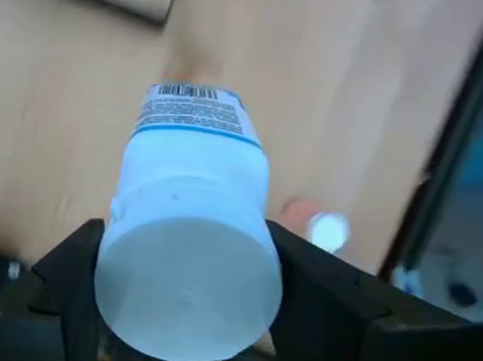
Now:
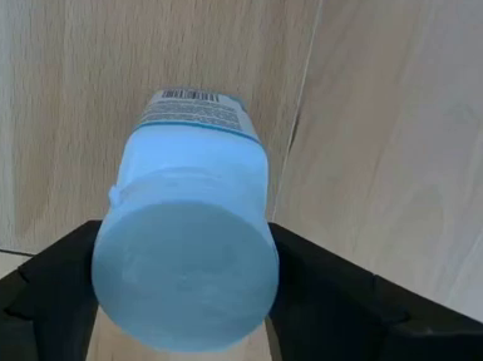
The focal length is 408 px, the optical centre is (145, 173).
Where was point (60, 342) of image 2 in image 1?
on the gripper
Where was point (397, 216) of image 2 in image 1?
[256, 38]
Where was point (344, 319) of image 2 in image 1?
on the gripper
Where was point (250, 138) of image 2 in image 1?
moved
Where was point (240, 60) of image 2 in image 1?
out of view
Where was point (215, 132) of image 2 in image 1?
moved
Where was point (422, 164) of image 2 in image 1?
[274, 4]
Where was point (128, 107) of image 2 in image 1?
out of view
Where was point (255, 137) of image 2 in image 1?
moved
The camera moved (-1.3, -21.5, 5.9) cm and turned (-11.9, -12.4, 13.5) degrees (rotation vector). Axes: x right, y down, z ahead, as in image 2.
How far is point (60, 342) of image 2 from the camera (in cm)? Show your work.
Same point in image 1: it moves with the camera, so can't triangulate
Estimated depth ≈ 6.6 cm
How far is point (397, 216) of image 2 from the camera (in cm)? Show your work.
Same point in image 1: (256, 38)
Lens distortion: small
With the camera's turn undone = (256, 38) rotated by (11.9, 12.4, -13.5) degrees = (322, -121)
Parallax in y = -121 - 216 = -337 px
Pixels from centre = -121 - 173 = -294 px
Depth = (focal length * move down - pixels from centre * move ahead) / parallax = (408 * (-21.5) - (-294) * 5.9) / (-337) = (-8772 - (-1734.6)) / (-337) = -7037.4 / (-337) = 20.9 cm
